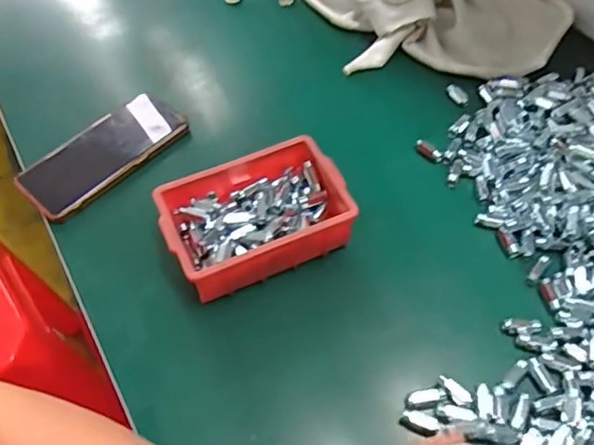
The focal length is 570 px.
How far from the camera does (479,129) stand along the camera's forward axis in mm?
564

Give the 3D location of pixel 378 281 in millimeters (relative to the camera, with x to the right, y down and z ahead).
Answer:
(70, 51, 491)

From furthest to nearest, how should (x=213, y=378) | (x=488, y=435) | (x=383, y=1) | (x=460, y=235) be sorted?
(x=383, y=1) → (x=460, y=235) → (x=213, y=378) → (x=488, y=435)

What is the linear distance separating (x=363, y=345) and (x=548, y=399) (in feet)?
0.46

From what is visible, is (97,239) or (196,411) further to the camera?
(97,239)

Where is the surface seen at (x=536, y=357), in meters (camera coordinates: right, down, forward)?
(0.183, 0.103, 0.434)

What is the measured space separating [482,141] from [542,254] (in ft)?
0.43

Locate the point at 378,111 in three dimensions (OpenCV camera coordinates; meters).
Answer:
(0.085, -0.117, 0.597)

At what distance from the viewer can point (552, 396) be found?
1.361 ft

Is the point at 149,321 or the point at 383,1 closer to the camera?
the point at 149,321

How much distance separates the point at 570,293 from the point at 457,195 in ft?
0.42

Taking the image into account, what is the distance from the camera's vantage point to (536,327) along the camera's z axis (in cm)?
44.6

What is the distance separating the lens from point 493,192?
20.42 inches

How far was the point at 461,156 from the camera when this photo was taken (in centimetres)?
54.8

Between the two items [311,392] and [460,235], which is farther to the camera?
[460,235]

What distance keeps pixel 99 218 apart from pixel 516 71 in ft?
1.48

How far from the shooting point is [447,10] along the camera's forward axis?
638mm

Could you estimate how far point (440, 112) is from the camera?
1.924 ft

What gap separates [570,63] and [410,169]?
233 mm

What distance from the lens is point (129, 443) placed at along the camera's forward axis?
1.093 ft

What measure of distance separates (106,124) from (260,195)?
0.19 m

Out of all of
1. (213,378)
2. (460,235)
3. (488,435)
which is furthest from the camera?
(460,235)

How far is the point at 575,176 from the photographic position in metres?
0.50
